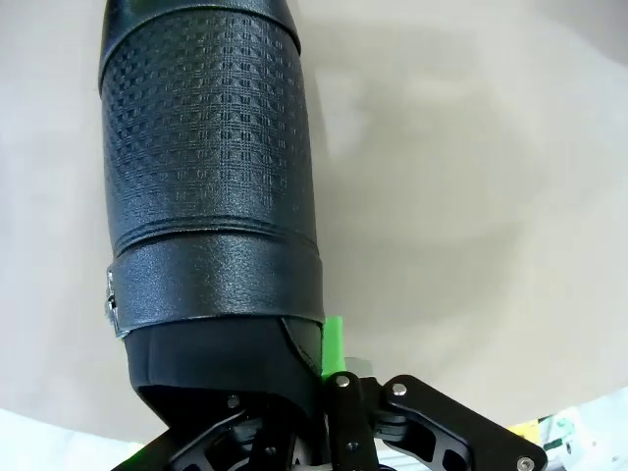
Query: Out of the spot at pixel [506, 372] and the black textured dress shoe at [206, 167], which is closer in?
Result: the black textured dress shoe at [206, 167]
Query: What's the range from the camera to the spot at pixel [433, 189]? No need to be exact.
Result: about 16 cm
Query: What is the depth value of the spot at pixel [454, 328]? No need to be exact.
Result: about 19 cm
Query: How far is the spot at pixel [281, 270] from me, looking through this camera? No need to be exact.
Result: about 10 cm
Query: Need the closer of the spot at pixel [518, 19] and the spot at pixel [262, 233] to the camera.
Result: the spot at pixel [262, 233]
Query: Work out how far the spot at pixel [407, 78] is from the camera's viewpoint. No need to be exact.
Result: about 14 cm
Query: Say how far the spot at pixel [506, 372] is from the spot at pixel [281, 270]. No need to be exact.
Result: about 20 cm
